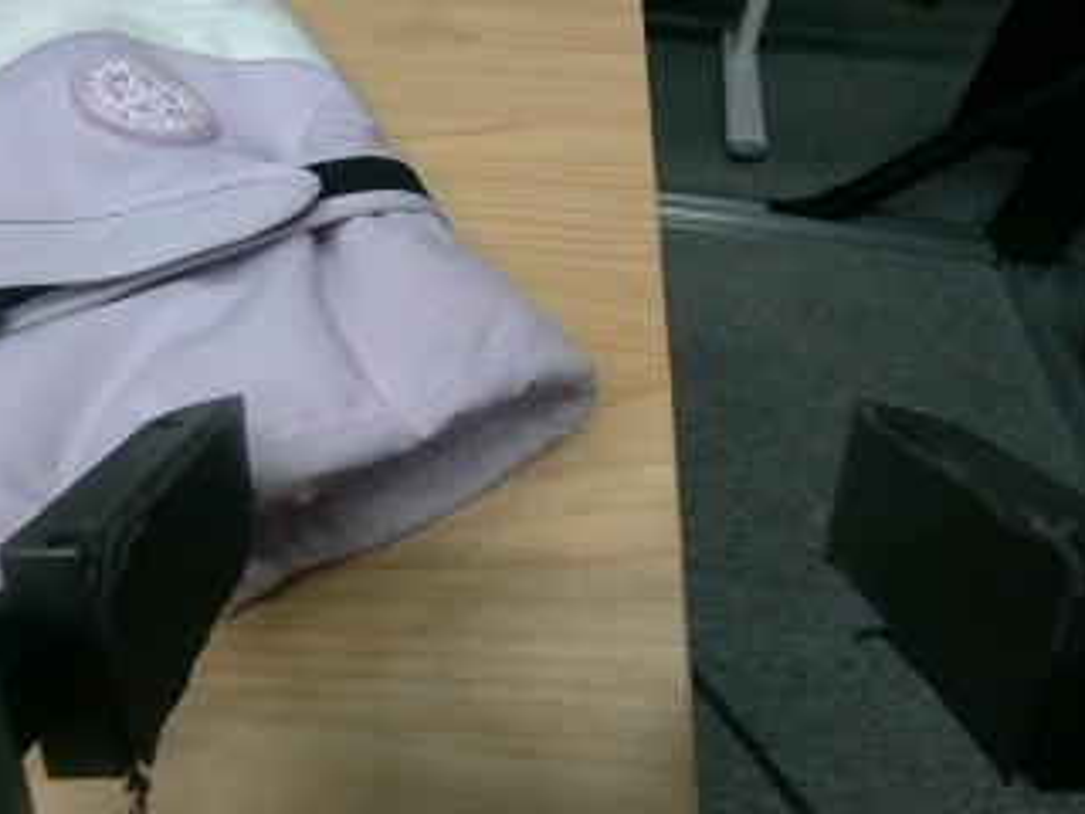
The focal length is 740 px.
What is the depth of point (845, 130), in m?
1.395
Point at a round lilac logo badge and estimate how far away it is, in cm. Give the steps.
Location: (130, 100)
Edge pixels: (76, 82), (215, 128)
Apparent size = sqrt((215 - 76)**2 + (128 - 82)**2) = 146 px
Real size ~ 3.2 cm
Distance = focal length * real size / apparent size = 740 * 3.2 / 146 = 16.2 cm
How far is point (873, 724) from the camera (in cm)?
70.5
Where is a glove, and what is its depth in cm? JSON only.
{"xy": [191, 245], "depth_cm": 13.3}
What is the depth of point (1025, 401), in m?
0.972
